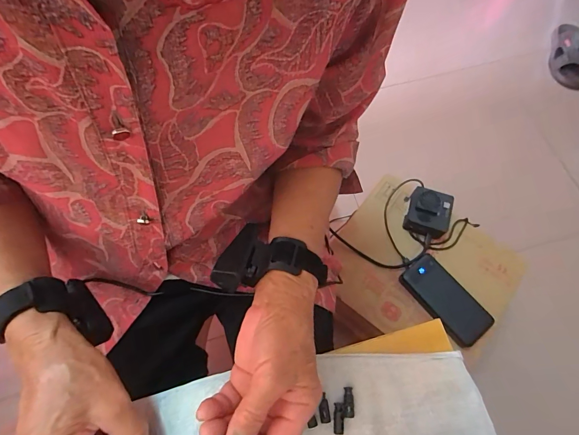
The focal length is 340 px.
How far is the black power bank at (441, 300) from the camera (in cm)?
59.4
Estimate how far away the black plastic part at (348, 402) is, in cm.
30.6
